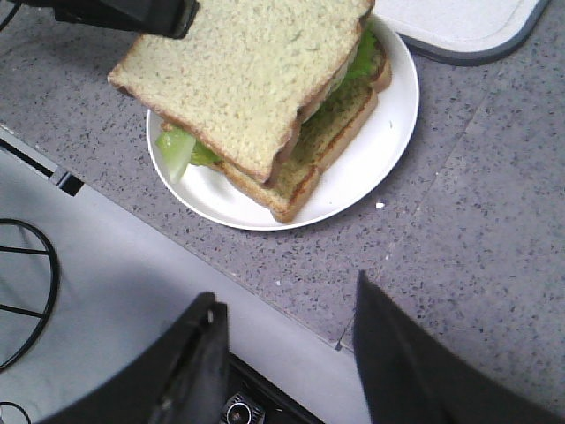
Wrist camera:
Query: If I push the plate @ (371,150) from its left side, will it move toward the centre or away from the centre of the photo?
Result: Away from the centre
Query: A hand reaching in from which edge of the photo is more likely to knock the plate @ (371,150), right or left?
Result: Right
